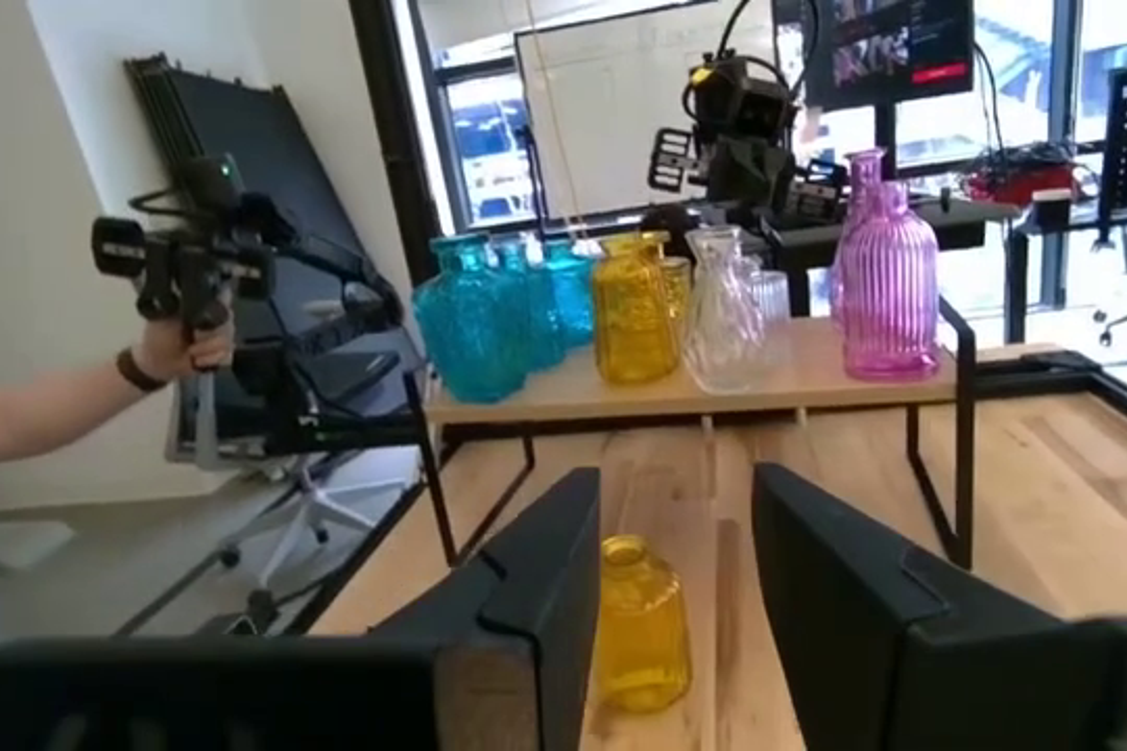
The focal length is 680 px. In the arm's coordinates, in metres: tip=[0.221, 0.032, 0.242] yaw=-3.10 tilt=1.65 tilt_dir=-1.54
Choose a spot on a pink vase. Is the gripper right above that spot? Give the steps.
Pink vase: pixel (890, 282)
Spot straight below the gripper: below the picture
Error right in the picture ≈ 0.170 m
Error up in the picture ≈ 0.346 m
Picture right, in the arm's axes = (cos(yaw), sin(yaw)) = (cos(-3.10), sin(-3.10)) = (-0.999, -0.042)
Picture up, in the arm's axes = (-sin(yaw), cos(yaw)) = (0.042, -0.999)
Move = error right × picture right + error up × picture up = 0.170 × (-0.999, -0.042) + 0.346 × (0.042, -0.999) = (-0.155, -0.353) m
Target = tip + move = (0.221, 0.032) + (-0.155, -0.353) = (0.066, -0.321) m
Distance to move = √((-0.155)² + (-0.353)²) = 0.386 m
Lined up (within 0.02 m)? 0.386 ≥ 0.02, so no
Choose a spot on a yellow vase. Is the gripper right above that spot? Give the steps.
Yellow vase: pixel (635, 330)
Spot straight below the gripper: below the picture
Error right in the picture ≈ 0.001 m
Error up in the picture ≈ 0.398 m
Picture right, in the arm's axes = (cos(yaw), sin(yaw)) = (cos(-3.10), sin(-3.10)) = (-0.999, -0.042)
Picture up, in the arm's axes = (-sin(yaw), cos(yaw)) = (0.042, -0.999)
Move = error right × picture right + error up × picture up = 0.001 × (-0.999, -0.042) + 0.398 × (0.042, -0.999) = (0.016, -0.398) m
Target = tip + move = (0.221, 0.032) + (0.016, -0.398) = (0.237, -0.366) m
Distance to move = √(0.016² + (-0.398)²) = 0.398 m
Lined up (within 0.02 m)? 0.398 ≥ 0.02, so no
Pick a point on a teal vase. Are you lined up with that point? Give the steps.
Teal vase: pixel (464, 299)
Spot straight below the gripper: below the picture
Error right in the picture ≈ -0.123 m
Error up in the picture ≈ 0.403 m
Picture right, in the arm's axes = (cos(yaw), sin(yaw)) = (cos(-3.10), sin(-3.10)) = (-0.999, -0.042)
Picture up, in the arm's axes = (-sin(yaw), cos(yaw)) = (0.042, -0.999)
Move = error right × picture right + error up × picture up = -0.123 × (-0.999, -0.042) + 0.403 × (0.042, -0.999) = (0.140, -0.397) m
Target = tip + move = (0.221, 0.032) + (0.140, -0.397) = (0.361, -0.365) m
Distance to move = √(0.140² + (-0.397)²) = 0.421 m
Lined up (within 0.02 m)? 0.421 ≥ 0.02, so no
